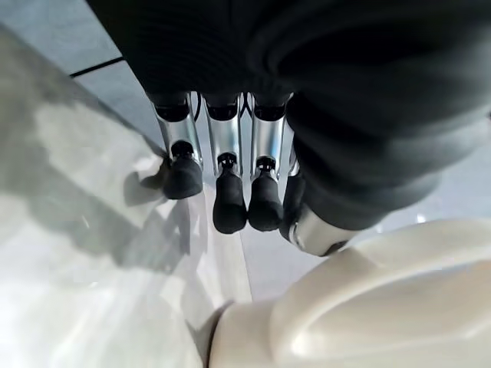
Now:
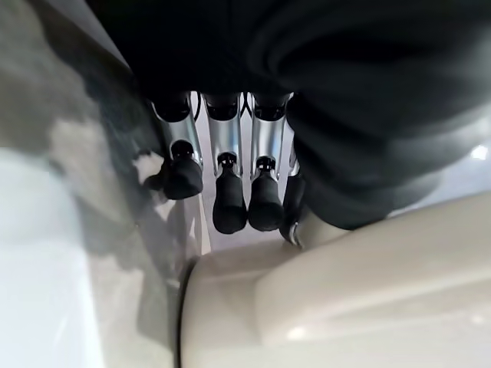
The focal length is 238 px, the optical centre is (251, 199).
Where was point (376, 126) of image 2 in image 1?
on the gripper
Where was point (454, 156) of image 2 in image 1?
on the gripper
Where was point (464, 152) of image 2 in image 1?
on the gripper
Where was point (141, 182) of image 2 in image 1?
on the gripper
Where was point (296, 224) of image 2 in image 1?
on the gripper
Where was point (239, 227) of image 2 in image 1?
on the gripper
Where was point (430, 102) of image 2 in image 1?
on the gripper
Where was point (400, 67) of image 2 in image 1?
on the gripper
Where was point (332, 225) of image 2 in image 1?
on the gripper
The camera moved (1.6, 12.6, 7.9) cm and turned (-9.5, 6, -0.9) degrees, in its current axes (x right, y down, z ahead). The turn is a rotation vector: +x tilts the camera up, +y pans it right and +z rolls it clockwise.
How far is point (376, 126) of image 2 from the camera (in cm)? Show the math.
In image 1: it moves with the camera, so can't triangulate
Depth by eye ~ 5.7 cm
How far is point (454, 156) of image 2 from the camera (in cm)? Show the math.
In image 1: it moves with the camera, so can't triangulate
Depth by eye ~ 6.2 cm
